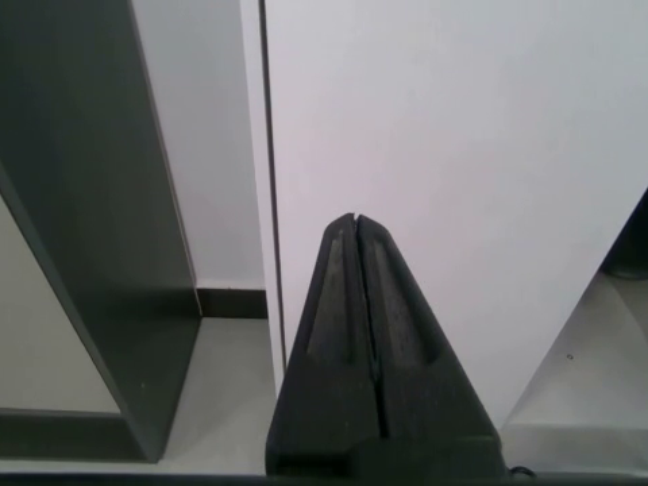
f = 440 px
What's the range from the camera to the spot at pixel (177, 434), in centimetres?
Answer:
60.5 cm
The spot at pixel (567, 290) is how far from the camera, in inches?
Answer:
13.2 in
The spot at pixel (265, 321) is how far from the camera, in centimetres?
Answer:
73.7 cm
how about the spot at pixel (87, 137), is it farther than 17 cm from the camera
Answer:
yep
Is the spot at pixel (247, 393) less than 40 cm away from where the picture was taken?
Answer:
nope
